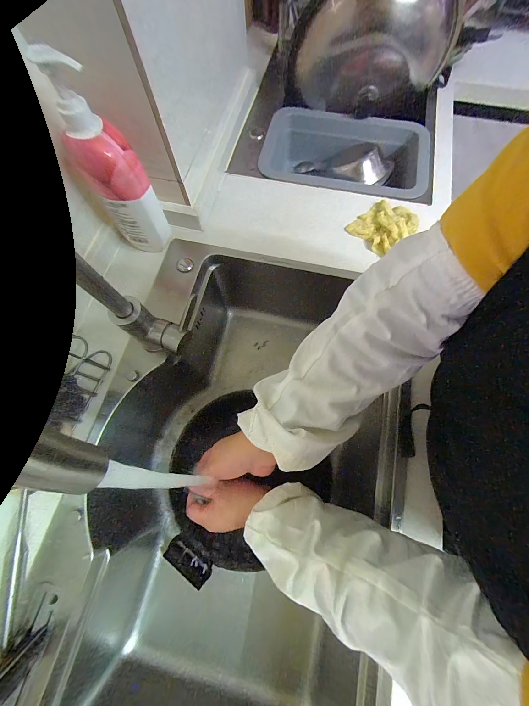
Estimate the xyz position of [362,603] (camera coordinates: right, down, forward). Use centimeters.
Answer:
(8.7, 22.1, 23.1)

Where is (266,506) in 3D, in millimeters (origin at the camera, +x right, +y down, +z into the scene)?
(2, 183, 311)

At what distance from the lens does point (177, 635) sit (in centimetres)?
49.2

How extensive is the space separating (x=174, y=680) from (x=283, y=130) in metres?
1.153

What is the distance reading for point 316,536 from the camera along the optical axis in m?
0.270

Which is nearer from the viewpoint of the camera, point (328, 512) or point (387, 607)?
point (387, 607)

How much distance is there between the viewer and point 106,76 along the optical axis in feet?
1.135

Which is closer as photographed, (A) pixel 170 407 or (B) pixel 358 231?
(B) pixel 358 231

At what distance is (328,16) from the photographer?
1.640ft

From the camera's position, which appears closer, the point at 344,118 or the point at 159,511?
the point at 159,511

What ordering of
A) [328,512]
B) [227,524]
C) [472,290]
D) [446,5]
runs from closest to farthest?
1. [472,290]
2. [328,512]
3. [227,524]
4. [446,5]

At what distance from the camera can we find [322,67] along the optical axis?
577mm

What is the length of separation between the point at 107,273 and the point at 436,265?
53.1 centimetres

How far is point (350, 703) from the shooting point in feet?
1.469

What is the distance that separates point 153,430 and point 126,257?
366 millimetres

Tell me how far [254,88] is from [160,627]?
4.062 ft

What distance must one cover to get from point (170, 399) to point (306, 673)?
1.898 ft

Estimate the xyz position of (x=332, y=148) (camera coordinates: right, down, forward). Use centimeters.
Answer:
(17.3, -52.4, 66.6)

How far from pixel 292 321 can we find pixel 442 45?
719 millimetres

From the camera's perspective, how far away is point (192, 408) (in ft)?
2.041

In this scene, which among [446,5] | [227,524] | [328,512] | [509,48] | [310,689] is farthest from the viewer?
[509,48]

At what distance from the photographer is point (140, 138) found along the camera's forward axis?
1.324ft

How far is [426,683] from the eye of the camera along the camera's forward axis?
188 mm
